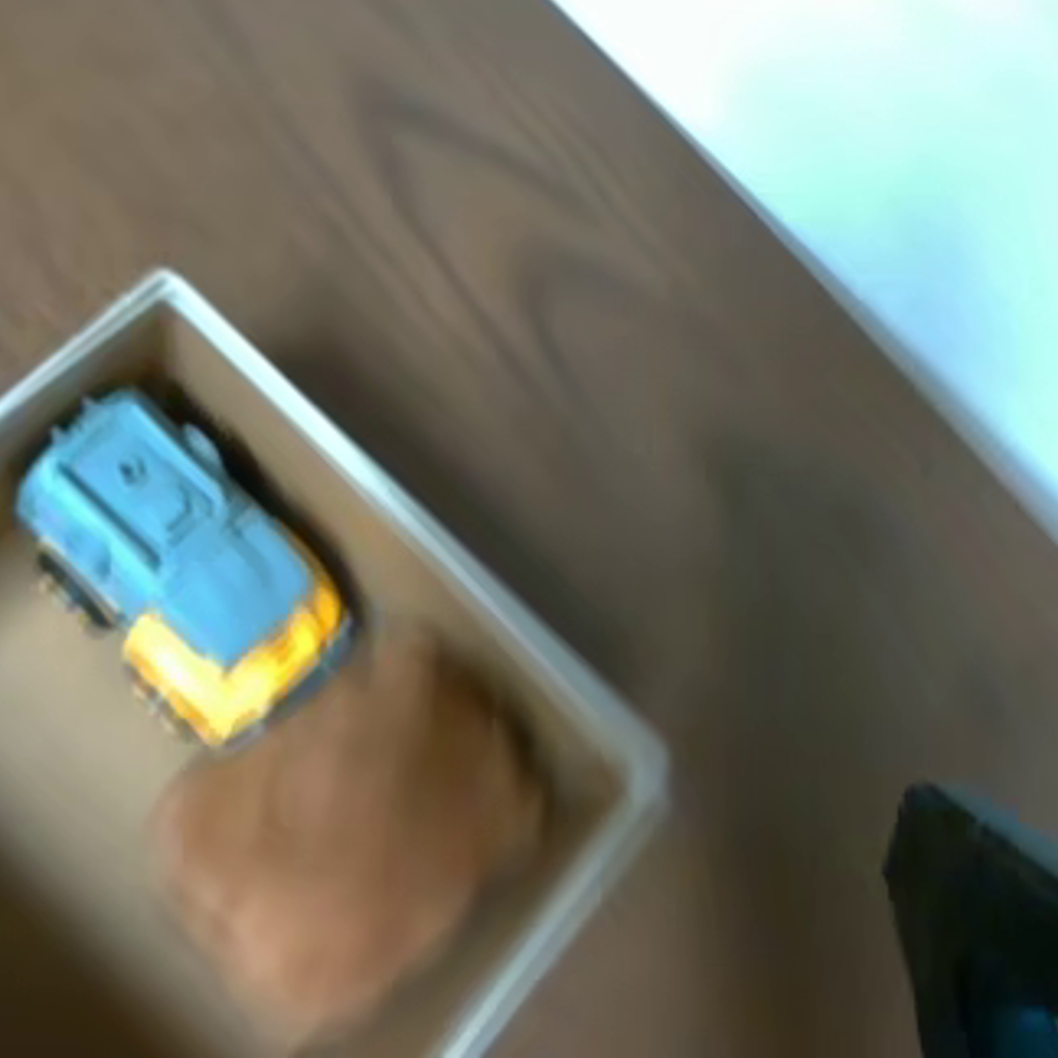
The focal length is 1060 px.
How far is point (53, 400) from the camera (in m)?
0.28
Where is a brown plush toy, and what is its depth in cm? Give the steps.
Pixel: (337, 834)
Edge pixels: (278, 726), (432, 953)
Apparent size = sqrt((432 - 278)^2 + (953 - 726)^2) = 274 px
Real size: about 7.0 cm
Depth = focal length * real size / apparent size = 1060 * 7.0 / 274 = 27.1 cm
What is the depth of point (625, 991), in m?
0.36
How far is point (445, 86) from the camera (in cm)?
43.7
